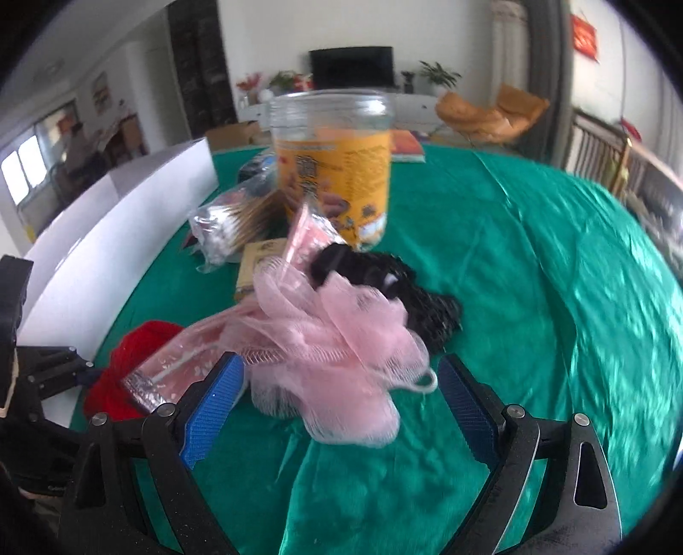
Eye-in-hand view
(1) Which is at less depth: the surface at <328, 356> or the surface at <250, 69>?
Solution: The surface at <328, 356>
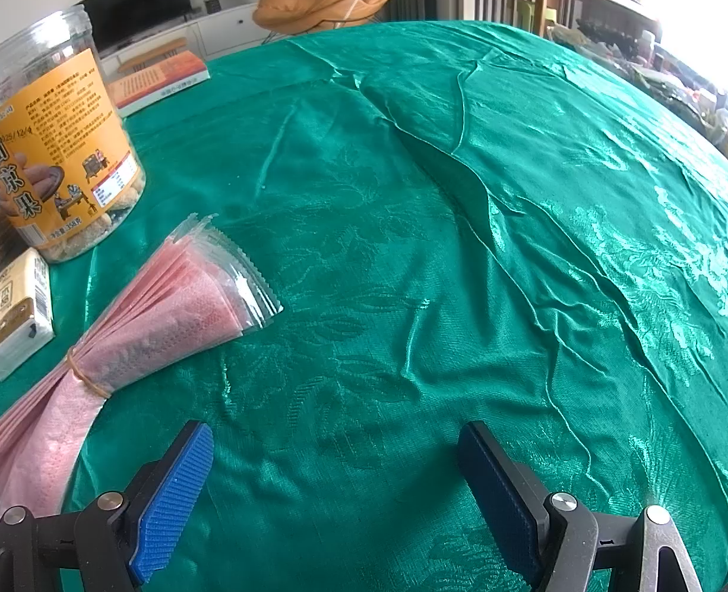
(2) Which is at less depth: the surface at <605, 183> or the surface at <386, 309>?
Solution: The surface at <386, 309>
